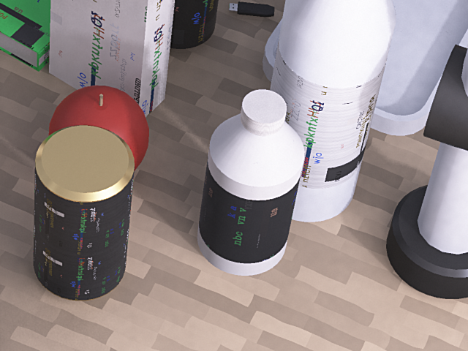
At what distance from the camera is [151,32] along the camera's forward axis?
1284 millimetres

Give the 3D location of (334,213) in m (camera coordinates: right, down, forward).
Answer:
(0.075, 0.029, 1.315)

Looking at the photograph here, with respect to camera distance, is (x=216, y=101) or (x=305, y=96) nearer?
(x=305, y=96)

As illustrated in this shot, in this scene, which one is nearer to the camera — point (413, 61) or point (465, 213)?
point (465, 213)

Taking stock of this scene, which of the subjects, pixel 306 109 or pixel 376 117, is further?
pixel 376 117

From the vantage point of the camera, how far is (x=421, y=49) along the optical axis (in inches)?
56.37

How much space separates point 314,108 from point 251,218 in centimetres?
8.7

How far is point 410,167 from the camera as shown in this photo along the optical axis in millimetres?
1356

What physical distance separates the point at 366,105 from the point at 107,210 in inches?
7.83

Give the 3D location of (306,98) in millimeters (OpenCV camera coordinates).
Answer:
(50, -53, 1211)

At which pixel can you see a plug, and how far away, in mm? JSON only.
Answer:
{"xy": [252, 9], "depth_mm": 1438}

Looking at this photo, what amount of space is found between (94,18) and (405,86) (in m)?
0.27

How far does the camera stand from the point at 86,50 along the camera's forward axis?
1.33 m

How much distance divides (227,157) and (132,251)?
12.7cm

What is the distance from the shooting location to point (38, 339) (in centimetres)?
122.4

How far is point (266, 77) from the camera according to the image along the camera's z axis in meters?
1.40

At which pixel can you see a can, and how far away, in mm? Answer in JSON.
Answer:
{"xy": [82, 211], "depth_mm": 1163}

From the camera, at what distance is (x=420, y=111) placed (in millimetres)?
1370

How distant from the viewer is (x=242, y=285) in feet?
4.17
